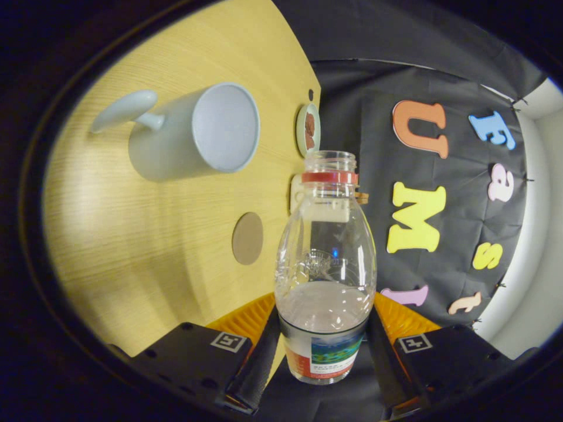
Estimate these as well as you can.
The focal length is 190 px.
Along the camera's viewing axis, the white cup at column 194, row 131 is 4.1 in out.
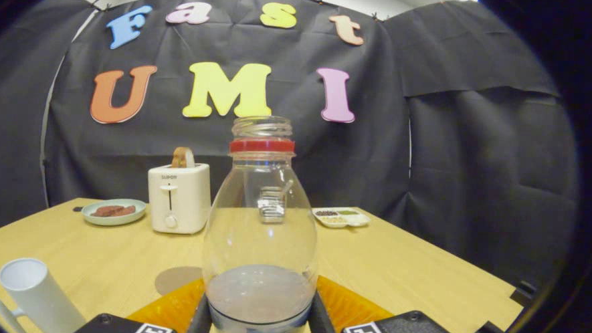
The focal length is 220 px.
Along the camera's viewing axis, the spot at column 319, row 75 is 34.8 in out.
